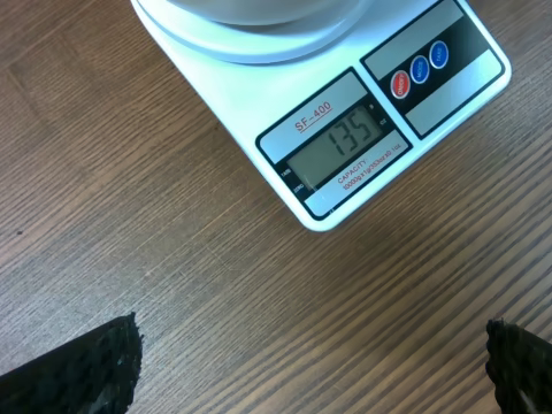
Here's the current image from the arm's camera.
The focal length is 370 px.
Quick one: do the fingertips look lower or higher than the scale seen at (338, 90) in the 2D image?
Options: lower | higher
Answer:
lower
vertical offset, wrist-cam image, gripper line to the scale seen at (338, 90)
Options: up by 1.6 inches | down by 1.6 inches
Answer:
up by 1.6 inches
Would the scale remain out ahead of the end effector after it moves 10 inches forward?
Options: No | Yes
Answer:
No
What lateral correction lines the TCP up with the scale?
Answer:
right by 0.3 inches
